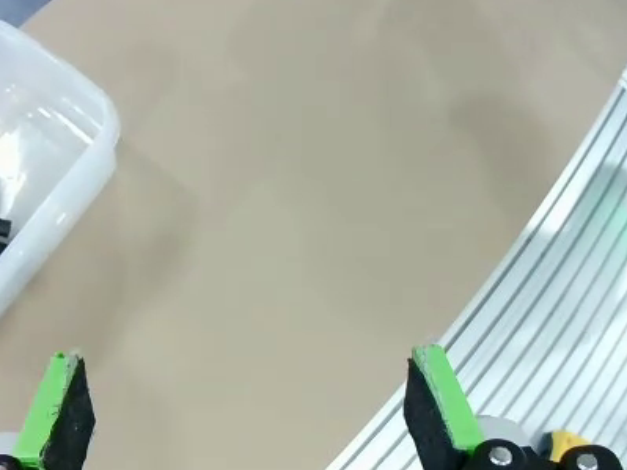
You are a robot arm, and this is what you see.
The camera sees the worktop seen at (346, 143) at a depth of 60.8 cm.
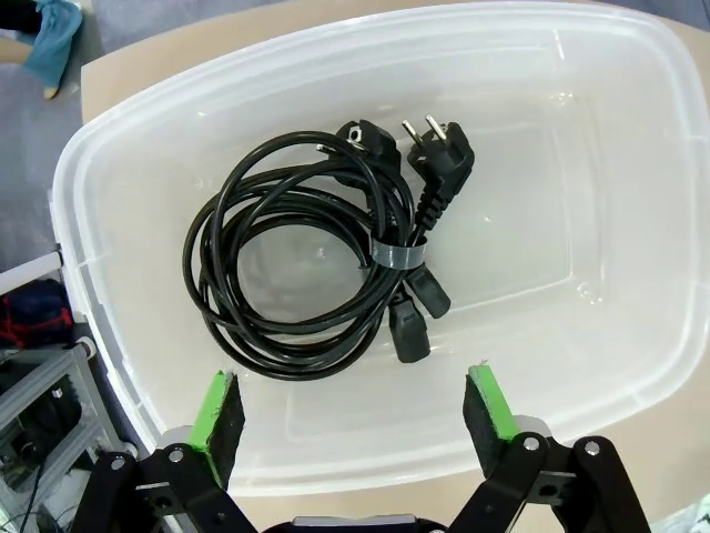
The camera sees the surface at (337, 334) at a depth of 27.2 cm.
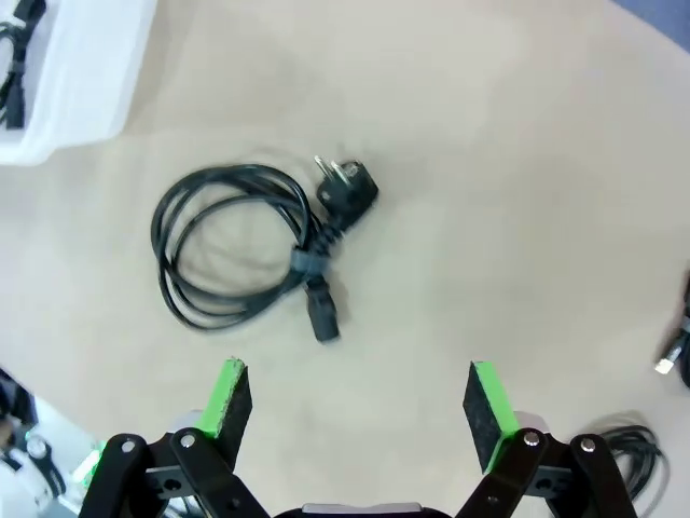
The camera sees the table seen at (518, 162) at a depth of 24.7 cm.
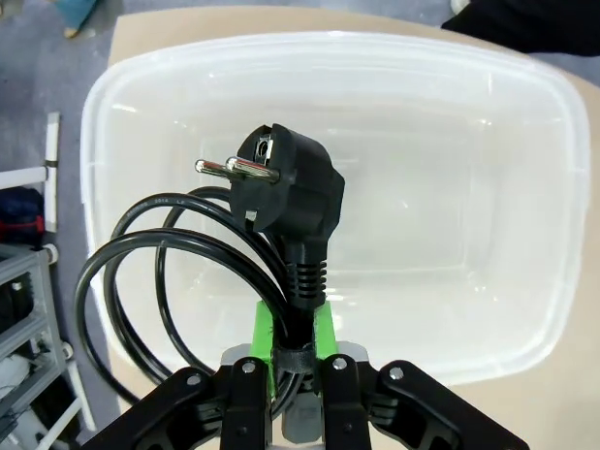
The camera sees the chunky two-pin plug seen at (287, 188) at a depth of 10.6 cm.
